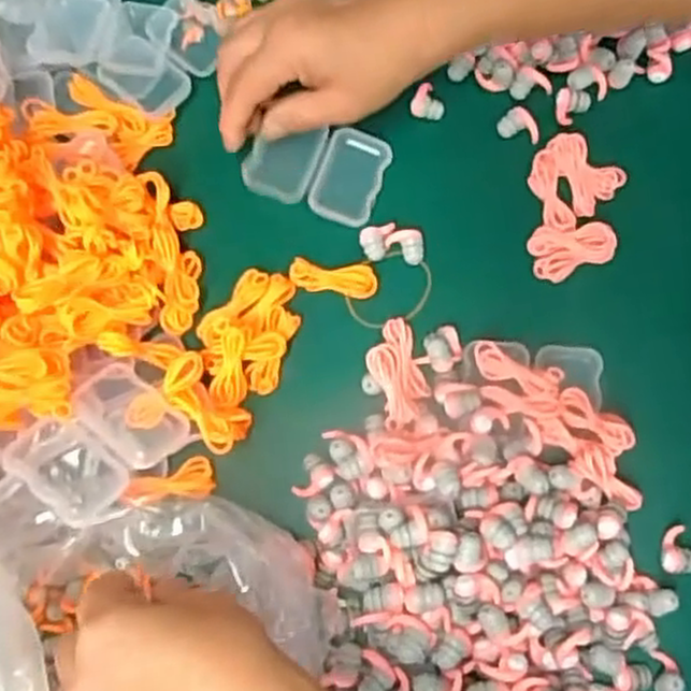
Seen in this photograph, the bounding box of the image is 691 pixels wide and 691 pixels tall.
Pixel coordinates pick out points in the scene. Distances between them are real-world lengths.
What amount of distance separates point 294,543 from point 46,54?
1.033 ft

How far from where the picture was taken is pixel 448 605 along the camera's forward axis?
0.385 m

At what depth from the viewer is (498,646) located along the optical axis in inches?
14.77

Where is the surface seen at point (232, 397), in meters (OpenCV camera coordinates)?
(-0.059, 0.029, 0.458)

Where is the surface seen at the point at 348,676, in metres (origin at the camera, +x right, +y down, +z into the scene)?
(0.003, 0.155, 0.383)

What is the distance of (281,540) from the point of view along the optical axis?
426 mm

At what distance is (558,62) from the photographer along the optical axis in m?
0.483

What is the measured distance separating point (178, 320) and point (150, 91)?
0.504 feet

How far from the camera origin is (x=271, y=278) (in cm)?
47.3

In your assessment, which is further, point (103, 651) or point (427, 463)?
point (427, 463)

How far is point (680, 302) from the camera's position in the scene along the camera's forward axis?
1.602 feet

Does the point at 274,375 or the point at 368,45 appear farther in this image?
the point at 274,375

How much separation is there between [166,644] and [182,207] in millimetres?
263

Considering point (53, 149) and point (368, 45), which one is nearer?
point (368, 45)

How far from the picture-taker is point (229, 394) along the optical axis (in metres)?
0.457

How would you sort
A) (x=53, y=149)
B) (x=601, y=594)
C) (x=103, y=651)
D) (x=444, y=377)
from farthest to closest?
(x=53, y=149)
(x=444, y=377)
(x=601, y=594)
(x=103, y=651)

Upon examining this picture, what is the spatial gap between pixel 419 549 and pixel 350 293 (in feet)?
0.490

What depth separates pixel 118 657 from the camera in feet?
1.038

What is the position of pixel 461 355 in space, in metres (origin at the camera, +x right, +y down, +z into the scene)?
(0.066, 0.005, 0.445)

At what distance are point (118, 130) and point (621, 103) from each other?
0.305m

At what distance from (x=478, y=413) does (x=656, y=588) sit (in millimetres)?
127

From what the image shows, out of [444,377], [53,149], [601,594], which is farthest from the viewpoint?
[53,149]

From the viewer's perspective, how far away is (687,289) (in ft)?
1.602
